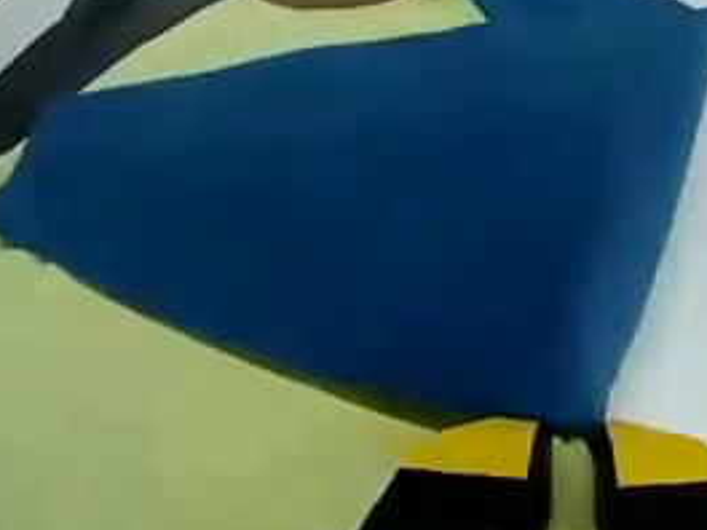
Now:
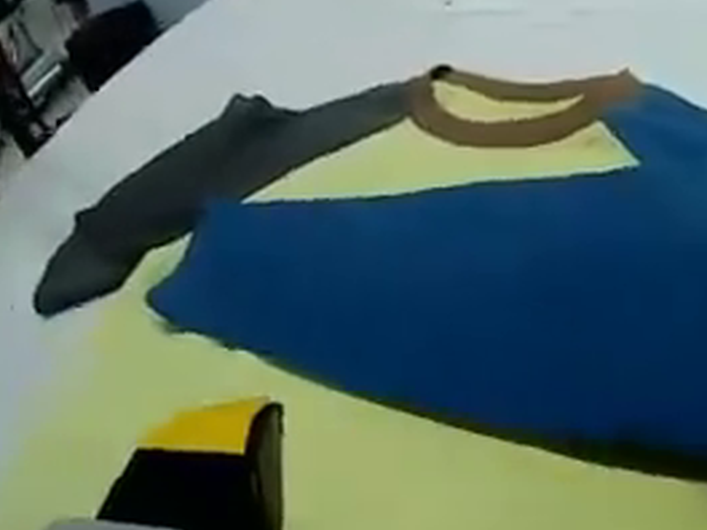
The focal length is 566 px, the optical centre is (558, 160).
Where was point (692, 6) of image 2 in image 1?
out of view
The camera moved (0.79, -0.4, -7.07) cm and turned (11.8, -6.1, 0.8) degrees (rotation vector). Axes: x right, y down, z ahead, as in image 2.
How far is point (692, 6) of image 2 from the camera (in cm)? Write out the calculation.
In image 1: out of view, so can't triangulate
Depth ~ 38.5 cm
